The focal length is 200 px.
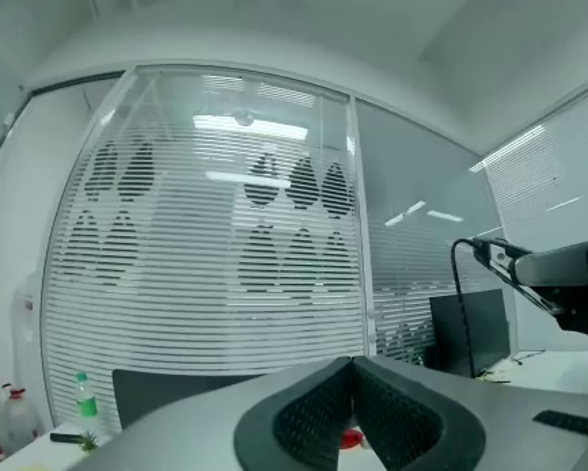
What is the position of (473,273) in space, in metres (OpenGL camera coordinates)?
(1.011, -0.200, -0.870)

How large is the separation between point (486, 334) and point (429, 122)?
1.443 m

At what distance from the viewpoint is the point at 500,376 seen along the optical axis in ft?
1.682

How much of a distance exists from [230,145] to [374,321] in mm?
898

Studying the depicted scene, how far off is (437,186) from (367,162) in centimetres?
49.2

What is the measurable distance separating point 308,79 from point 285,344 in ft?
4.246

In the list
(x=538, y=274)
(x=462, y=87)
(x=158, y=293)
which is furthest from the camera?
(x=462, y=87)

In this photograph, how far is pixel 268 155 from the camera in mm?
866

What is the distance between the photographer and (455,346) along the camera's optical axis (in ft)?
1.747

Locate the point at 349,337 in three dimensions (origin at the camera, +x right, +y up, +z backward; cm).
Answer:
(19.1, -37.2, -66.8)

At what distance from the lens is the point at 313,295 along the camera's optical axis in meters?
0.715

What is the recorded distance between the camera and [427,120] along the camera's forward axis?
47.09 inches

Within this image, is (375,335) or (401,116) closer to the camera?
(375,335)

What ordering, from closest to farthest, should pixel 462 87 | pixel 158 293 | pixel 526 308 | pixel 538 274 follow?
pixel 538 274 → pixel 158 293 → pixel 526 308 → pixel 462 87

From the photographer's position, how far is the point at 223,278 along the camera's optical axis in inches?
26.96

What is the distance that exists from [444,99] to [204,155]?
75.13 inches

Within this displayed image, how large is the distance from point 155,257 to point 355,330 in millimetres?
745

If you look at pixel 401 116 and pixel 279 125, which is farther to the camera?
pixel 401 116

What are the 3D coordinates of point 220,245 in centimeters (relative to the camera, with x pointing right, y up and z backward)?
(-25.5, -3.0, -72.2)

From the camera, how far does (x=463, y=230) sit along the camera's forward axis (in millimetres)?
953

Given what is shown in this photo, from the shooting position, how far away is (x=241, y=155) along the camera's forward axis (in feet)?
2.767

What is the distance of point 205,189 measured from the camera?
774mm
